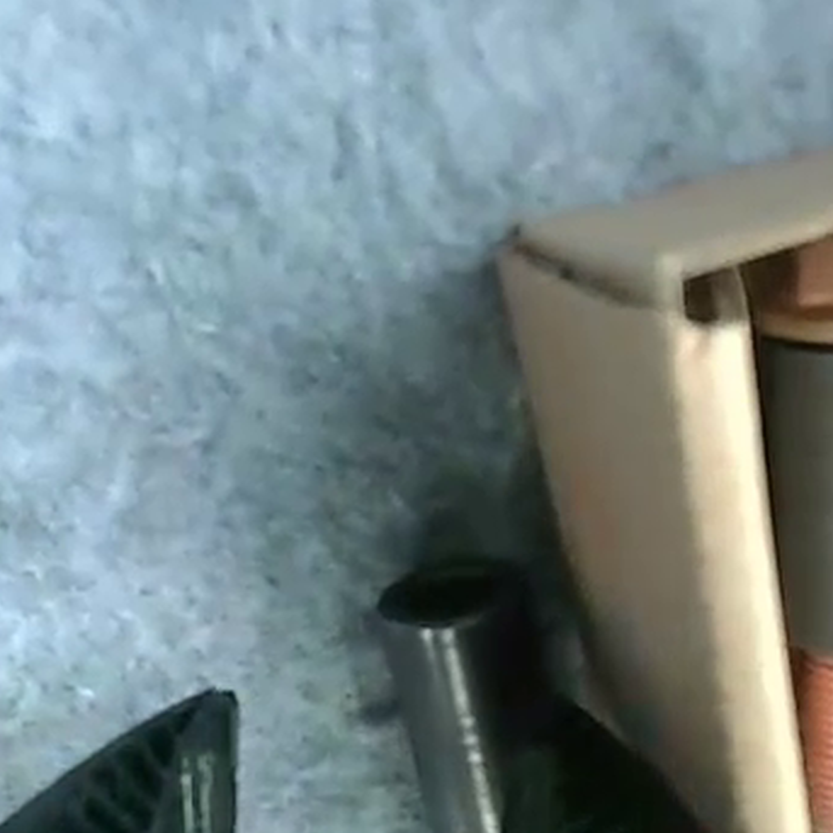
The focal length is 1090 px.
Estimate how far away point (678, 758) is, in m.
0.10
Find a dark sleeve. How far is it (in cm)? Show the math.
Position in the image: (462, 710)
Endpoints: (409, 733), (552, 696)
Size in the image = √((552 − 409)² + (733 − 696)²) = 148 px
Physical size ≈ 1.6 cm
Depth = focal length × physical size / size in the image = 1090 × 1.6 / 148 = 11.8 cm
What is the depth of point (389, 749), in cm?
12.6
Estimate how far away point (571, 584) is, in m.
0.12
